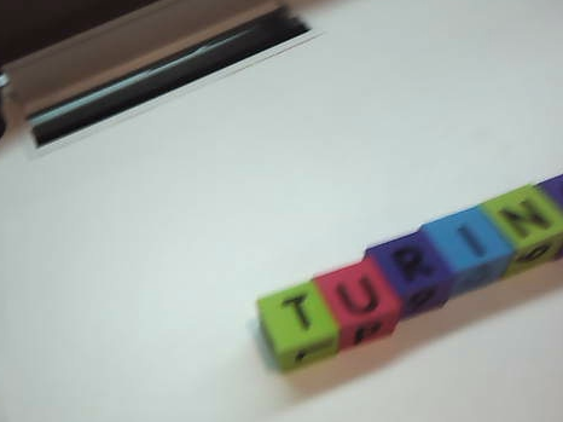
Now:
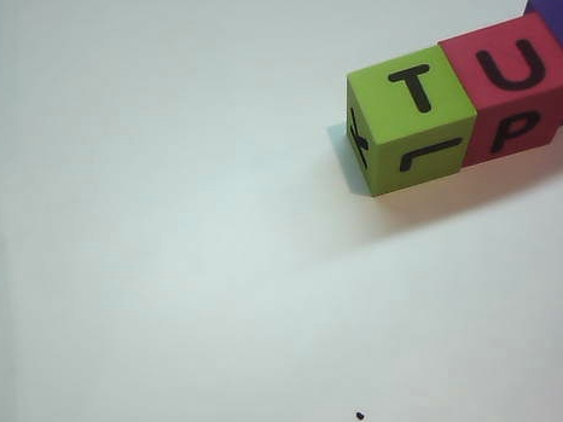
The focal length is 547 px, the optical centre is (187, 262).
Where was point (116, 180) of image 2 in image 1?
[94, 363]
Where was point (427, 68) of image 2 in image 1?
[306, 297]
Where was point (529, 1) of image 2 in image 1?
[366, 250]
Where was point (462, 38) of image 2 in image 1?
[326, 276]
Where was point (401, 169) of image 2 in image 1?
[298, 359]
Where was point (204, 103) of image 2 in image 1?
[157, 299]
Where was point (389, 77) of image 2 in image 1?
[282, 304]
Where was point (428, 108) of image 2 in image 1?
[308, 326]
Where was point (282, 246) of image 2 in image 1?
[221, 414]
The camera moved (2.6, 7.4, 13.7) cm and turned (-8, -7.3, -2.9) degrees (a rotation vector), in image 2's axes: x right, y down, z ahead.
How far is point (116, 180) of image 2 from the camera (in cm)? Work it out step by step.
In image 1: (94, 363)
Lens distortion: small
Corrected for the turn = (94, 363) rotated by (8, 7.3, 2.9) degrees = (163, 282)
Shift in y = 282 - 180 = 102 px
Pixels from centre = 282 - 262 = 20 px
Depth = (focal length × move down - pixels from centre × move ahead) / shift = (547 × 7.4 - 20 × 13.7) / 102 = (4047.8 - 274) / 102 = 3773.8 / 102 = 37.0 cm
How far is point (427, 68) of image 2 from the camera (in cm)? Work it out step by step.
In image 1: (306, 297)
Lens distortion: small
Corrected for the turn = (306, 297) rotated by (8, 7.3, 2.9) degrees = (382, 228)
Shift in y = 228 - 68 = 160 px
Pixels from centre = 228 - 262 = -34 px
Depth = (focal length × move down - pixels from centre × move ahead) / shift = (547 × 7.4 - (-34) × 13.7) / 160 = (4047.8 - (-465.8)) / 160 = 4513.6 / 160 = 28.2 cm
